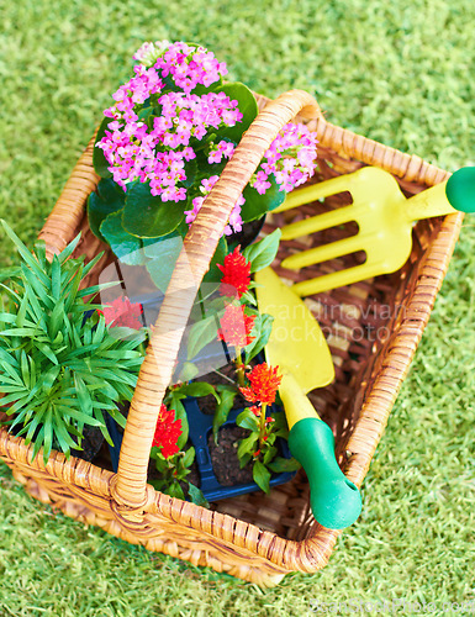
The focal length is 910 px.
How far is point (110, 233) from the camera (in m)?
0.764
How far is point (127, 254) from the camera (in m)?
0.766
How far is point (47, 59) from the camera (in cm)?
105.6
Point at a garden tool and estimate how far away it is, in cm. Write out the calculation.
Pixel: (300, 414)
Edges: (273, 270), (339, 527)
Apparent size = √((339 − 273)² + (527 − 270)²) = 265 px
Real size ≈ 23.3 cm
Distance from the camera = focal length × real size ÷ apparent size = 910 × 23.3 ÷ 265 = 80.0 cm
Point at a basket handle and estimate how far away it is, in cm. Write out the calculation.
Pixel: (185, 290)
Edges: (115, 497), (293, 90)
Apparent size = √((293 − 115)² + (497 − 90)²) = 444 px
Real size ≈ 31.6 cm
Distance from the camera = focal length × real size ÷ apparent size = 910 × 31.6 ÷ 444 = 64.8 cm
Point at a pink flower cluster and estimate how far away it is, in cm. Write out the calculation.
Pixel: (188, 127)
Edges: (114, 95), (306, 179)
Apparent size = √((306 − 114)² + (179 − 95)²) = 210 px
Real size ≈ 16.8 cm
Distance from the camera = focal length × real size ÷ apparent size = 910 × 16.8 ÷ 210 = 72.8 cm
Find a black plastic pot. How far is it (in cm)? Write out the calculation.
Pixel: (205, 457)
Edges: (106, 422), (294, 474)
Apparent size = √((294 − 106)² + (474 − 422)²) = 195 px
Real size ≈ 16.9 cm
Distance from the camera = focal length × real size ÷ apparent size = 910 × 16.9 ÷ 195 = 78.9 cm
